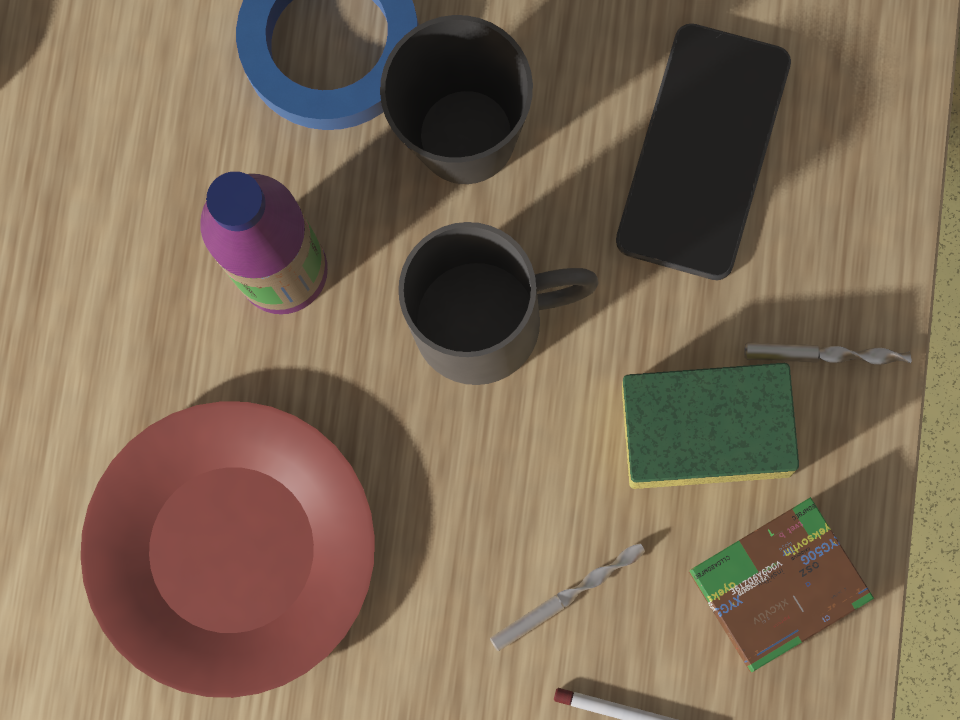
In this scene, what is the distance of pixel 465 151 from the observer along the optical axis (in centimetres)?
129.2

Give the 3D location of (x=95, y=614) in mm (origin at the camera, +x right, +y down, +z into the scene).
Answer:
(-229, 152, 1240)

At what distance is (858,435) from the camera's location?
4.114ft

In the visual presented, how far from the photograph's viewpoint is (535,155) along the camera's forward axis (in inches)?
50.92

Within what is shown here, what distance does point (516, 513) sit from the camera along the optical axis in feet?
4.122

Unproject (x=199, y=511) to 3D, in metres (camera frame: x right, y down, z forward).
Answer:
(-0.170, 0.092, 1.262)

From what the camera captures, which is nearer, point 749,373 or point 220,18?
point 749,373

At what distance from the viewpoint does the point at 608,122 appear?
1.295 meters

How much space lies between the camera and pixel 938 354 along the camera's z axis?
6.138ft

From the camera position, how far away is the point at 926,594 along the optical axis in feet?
6.023

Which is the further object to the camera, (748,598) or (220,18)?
(220,18)

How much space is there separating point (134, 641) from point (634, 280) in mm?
372

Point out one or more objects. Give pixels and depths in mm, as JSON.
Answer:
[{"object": "phone", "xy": [703, 151], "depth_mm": 1280}]

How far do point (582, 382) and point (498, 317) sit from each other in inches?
2.55

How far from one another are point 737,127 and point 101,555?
46.6 centimetres

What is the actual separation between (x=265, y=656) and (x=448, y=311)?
0.773 feet

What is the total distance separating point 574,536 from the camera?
125.2 cm
